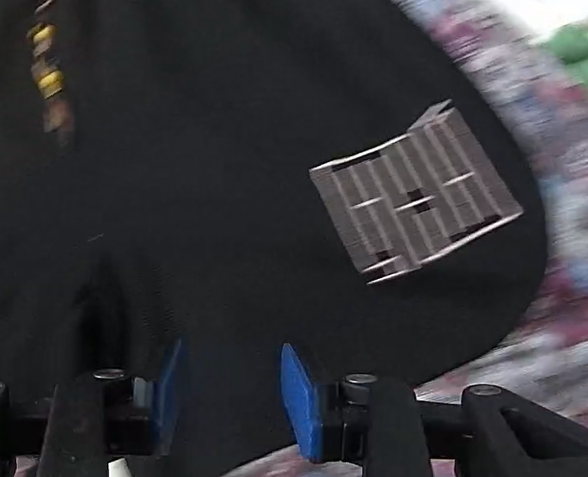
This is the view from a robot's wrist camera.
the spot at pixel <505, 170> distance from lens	28.4 cm
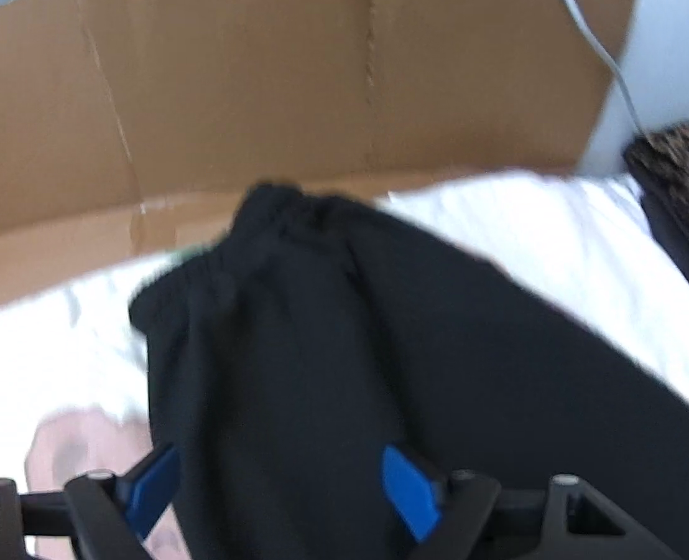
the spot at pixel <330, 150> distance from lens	37.0 cm
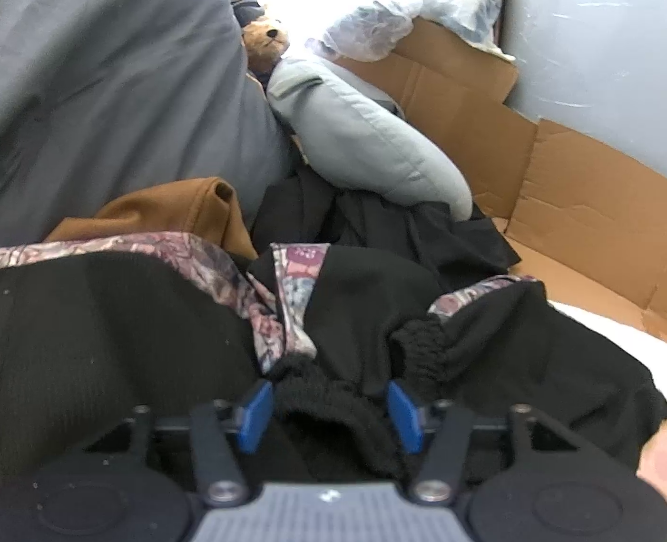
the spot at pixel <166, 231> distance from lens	22.8 cm
